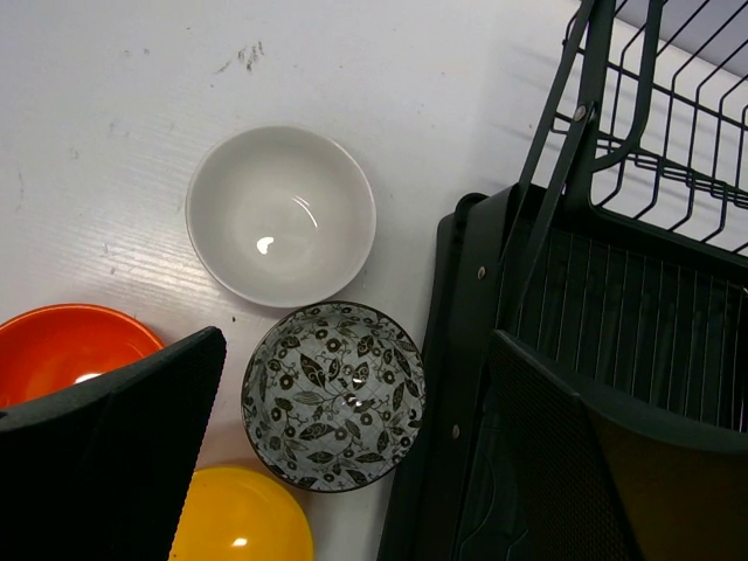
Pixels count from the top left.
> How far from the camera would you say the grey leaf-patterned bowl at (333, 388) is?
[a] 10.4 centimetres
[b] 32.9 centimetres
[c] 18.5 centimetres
b
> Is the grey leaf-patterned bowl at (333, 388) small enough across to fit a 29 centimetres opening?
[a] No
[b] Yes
b
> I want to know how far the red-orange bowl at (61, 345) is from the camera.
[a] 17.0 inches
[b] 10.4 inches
b
